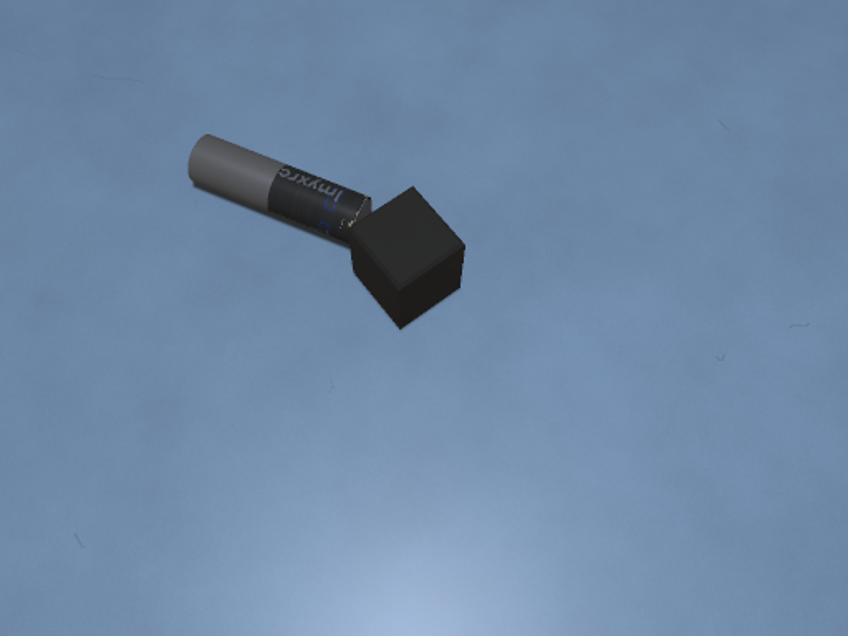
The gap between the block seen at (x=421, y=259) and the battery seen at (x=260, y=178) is 7 millimeters.
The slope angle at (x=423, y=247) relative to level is 0°.
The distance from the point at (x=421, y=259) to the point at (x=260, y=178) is 71 millimeters.
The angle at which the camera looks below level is 67°.
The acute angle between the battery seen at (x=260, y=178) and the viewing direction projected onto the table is 68°.
